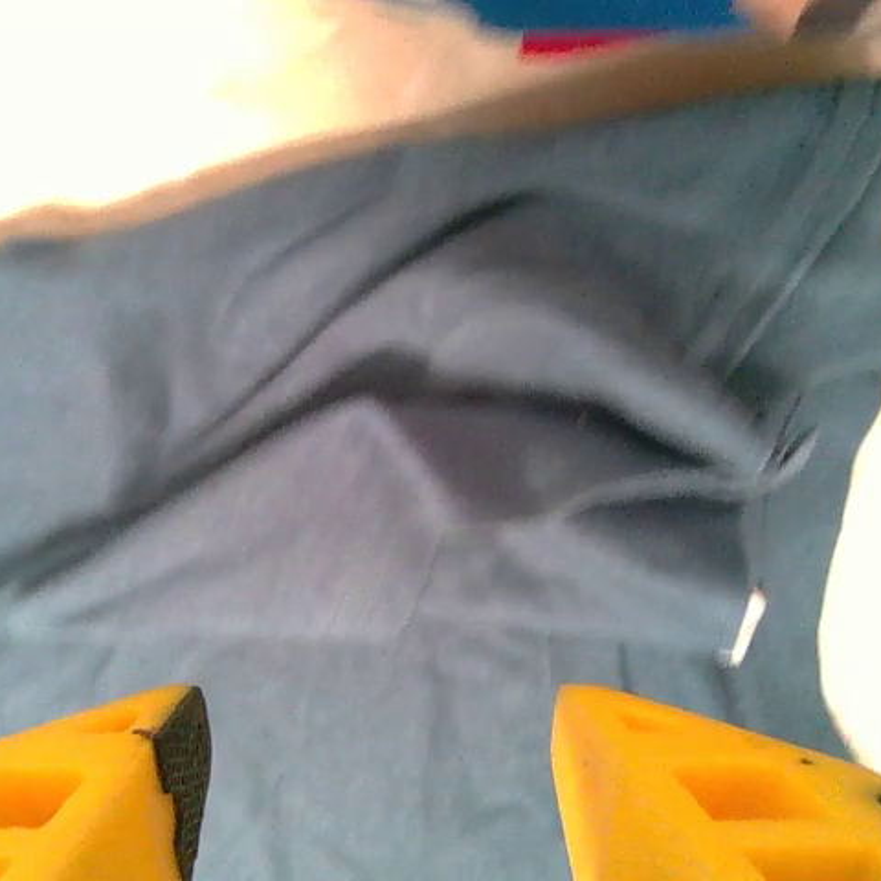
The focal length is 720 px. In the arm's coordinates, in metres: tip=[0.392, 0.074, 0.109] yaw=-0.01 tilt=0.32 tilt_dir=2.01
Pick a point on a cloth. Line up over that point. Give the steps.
Cloth: at (384, 445)
Spot straight below the gripper: (428, 521)
Gap right in the image: about -0.011 m
Gap up in the image: about 0.021 m
Image right, in the arm's axes = (cos(yaw), sin(yaw)) = (cos(-0.01), sin(-0.01)) = (1.000, -0.010)
Image up, in the arm's axes = (-sin(yaw), cos(yaw)) = (0.010, 1.000)
Move = gap right * image right + gap up * image up = -0.011 * (1.000, -0.010) + 0.021 * (0.010, 1.000) = (-0.011, 0.021) m
Target = tip + move = (0.392, 0.074) + (-0.011, 0.021) = (0.381, 0.095) m
Distance to move = sqrt((-0.011)^2 + 0.021^2) = 0.024 m
Already lined up (within 0.02 m)? 0.024 >= 0.02, so no
